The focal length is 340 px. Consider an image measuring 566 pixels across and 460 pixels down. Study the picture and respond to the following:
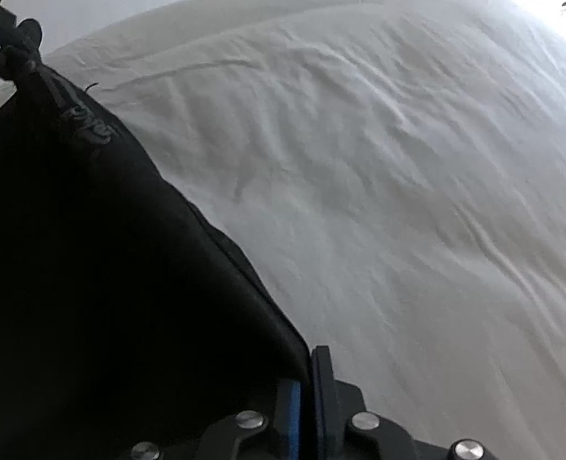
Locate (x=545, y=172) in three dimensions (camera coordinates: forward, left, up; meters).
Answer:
(0.279, -0.271, 0.069)

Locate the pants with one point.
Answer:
(28, 271)

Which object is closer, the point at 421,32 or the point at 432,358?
the point at 432,358

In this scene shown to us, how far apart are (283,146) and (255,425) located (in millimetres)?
199

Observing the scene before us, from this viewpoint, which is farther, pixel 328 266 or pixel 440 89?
pixel 440 89

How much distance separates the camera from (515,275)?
220 millimetres

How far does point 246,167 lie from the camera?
0.229m

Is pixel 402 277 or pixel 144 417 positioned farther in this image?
pixel 402 277

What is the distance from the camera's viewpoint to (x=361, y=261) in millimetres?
209

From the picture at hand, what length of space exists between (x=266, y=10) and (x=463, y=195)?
11.00 inches

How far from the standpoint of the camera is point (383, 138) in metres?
0.254

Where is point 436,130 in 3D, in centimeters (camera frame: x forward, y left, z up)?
(27.0, -13.1, 9.0)

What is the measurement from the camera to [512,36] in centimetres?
43.3

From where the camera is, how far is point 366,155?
0.800ft

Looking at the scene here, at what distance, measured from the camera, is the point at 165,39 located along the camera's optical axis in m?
0.284

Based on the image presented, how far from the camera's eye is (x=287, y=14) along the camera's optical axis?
32.3cm

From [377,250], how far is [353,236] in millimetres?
18

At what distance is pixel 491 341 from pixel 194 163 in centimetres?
23.7
